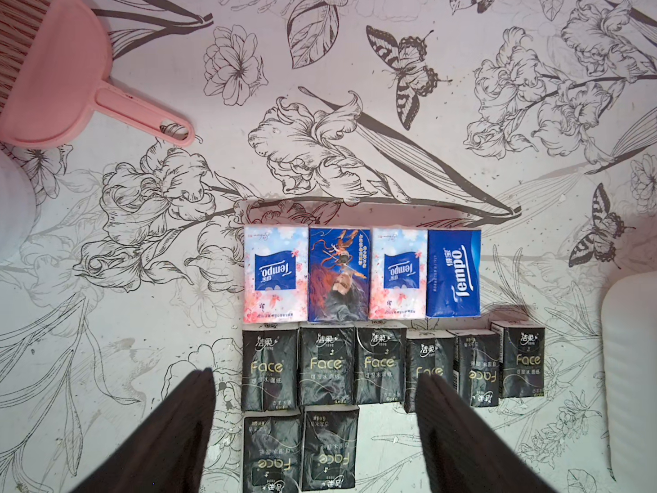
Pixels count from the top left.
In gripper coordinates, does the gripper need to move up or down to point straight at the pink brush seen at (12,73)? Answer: up
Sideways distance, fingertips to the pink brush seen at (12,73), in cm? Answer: left by 23.6 centimeters
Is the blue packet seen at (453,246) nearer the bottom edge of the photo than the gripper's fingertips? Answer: no
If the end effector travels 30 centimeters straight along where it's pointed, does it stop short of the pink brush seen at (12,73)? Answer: no
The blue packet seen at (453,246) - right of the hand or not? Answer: yes
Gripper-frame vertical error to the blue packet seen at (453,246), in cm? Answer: down by 5.3 centimeters
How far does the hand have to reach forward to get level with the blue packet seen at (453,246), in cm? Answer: roughly 16.4 centimeters
